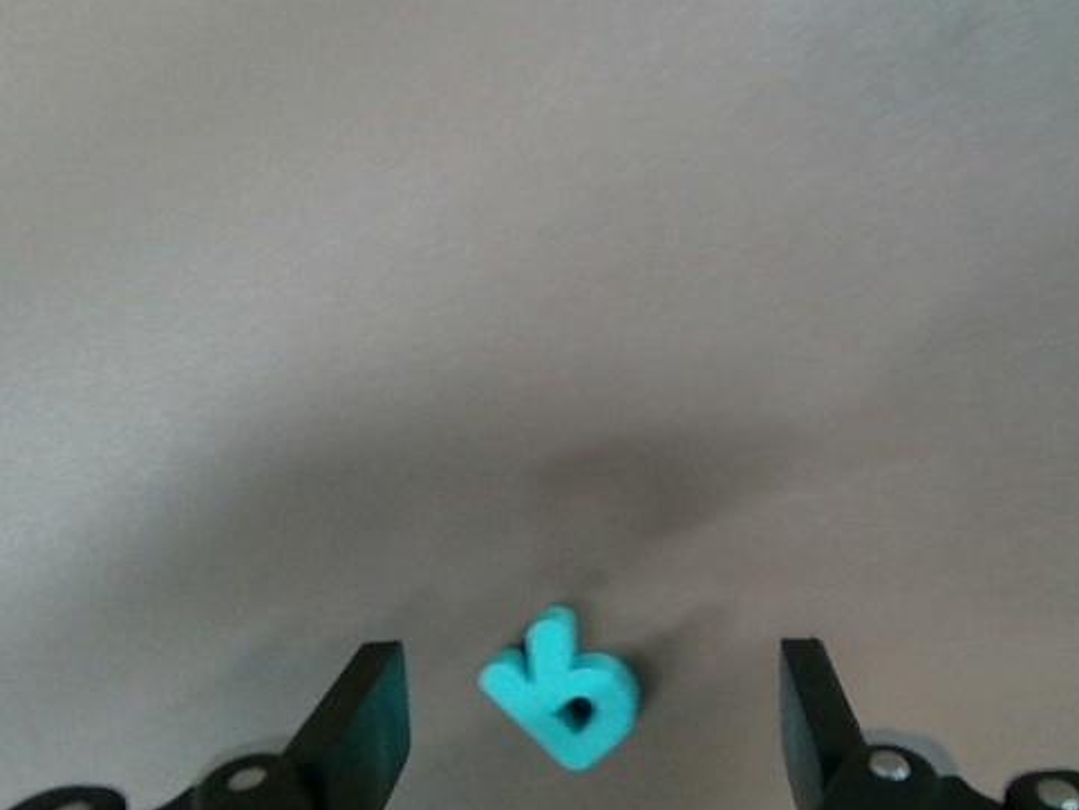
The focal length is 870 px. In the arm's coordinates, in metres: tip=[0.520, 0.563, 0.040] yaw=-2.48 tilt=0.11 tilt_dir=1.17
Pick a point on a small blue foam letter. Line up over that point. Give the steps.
Small blue foam letter: pixel (571, 699)
Where the gripper would land: (619, 576)
Offset right in the picture ≈ -0.011 m
Offset up in the picture ≈ -0.027 m
Picture right, in the arm's axes = (cos(yaw), sin(yaw)) = (cos(-2.48), sin(-2.48)) = (-0.789, -0.614)
Picture up, in the arm's axes = (-sin(yaw), cos(yaw)) = (0.614, -0.789)
Move = offset right × picture right + offset up × picture up = -0.011 × (-0.789, -0.614) + (-0.027) × (0.614, -0.789) = (-0.008, 0.028) m
Goal = tip + move = (0.520, 0.563) + (-0.008, 0.028) = (0.512, 0.591) m
Length of the move = √((-0.008)² + 0.028²) = 0.029 m
Lined up before the move (within 0.02 m)? 0.029 ≥ 0.02, so no
